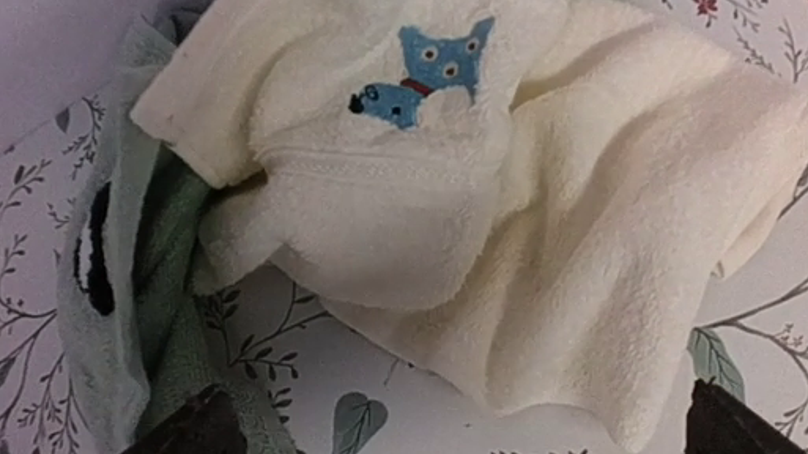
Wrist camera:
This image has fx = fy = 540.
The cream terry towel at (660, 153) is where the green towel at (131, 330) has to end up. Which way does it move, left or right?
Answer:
Right
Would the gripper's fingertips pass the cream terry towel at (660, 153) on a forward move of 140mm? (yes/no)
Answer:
Yes
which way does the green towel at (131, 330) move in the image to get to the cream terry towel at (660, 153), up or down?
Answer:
Up
